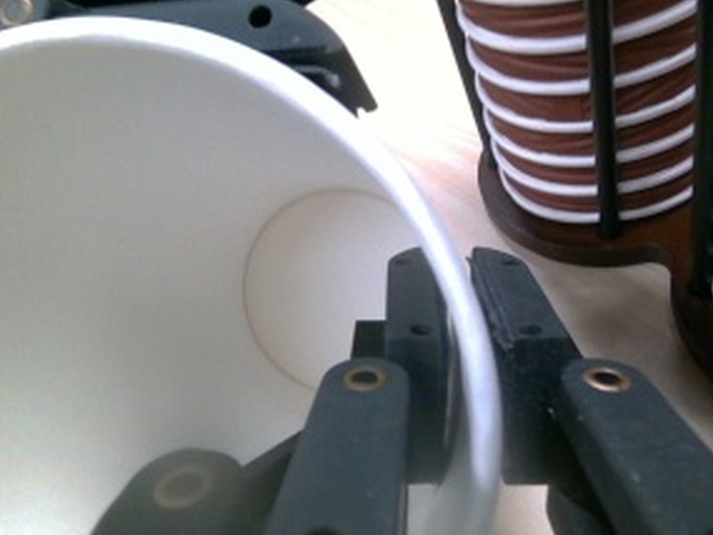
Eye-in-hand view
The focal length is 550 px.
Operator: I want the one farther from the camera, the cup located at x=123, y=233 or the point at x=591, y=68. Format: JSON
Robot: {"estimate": "cup located at x=123, y=233"}
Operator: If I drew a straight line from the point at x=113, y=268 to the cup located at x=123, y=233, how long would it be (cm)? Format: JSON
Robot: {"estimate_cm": 1.2}
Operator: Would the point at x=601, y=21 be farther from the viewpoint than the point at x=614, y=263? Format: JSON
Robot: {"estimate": false}
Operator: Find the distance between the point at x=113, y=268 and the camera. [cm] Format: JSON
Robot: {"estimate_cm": 16.9}
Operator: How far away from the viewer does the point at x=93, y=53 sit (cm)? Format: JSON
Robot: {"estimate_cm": 9.6}
